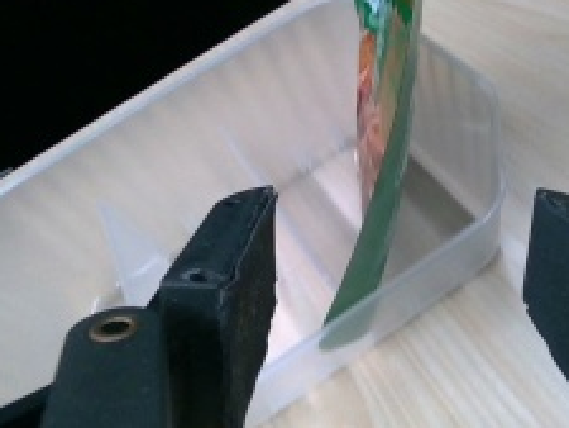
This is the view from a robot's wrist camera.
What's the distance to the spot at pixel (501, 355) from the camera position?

about 23.5 cm

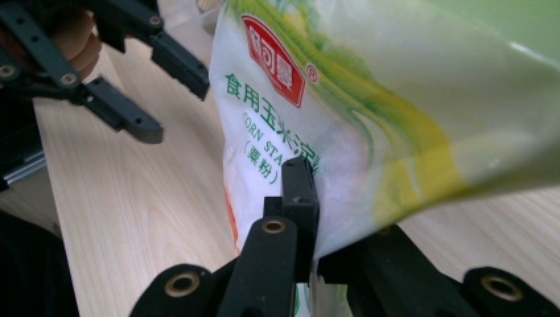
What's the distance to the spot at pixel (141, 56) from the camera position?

about 35.0 cm

